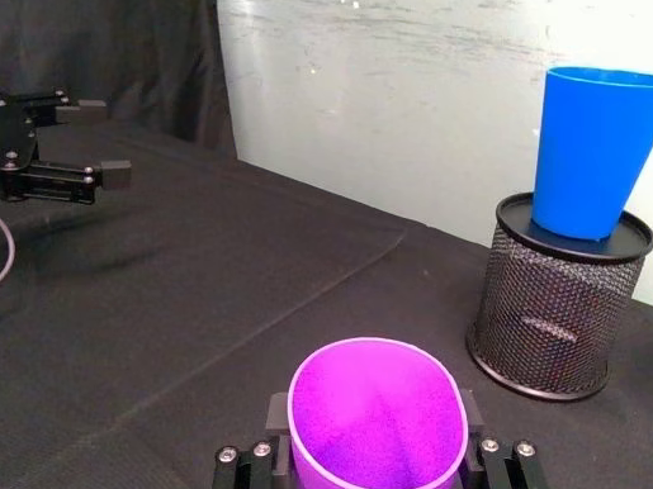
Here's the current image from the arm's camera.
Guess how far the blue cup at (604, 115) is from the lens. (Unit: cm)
23.3 centimetres
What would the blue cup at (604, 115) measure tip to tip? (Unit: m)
0.095 metres
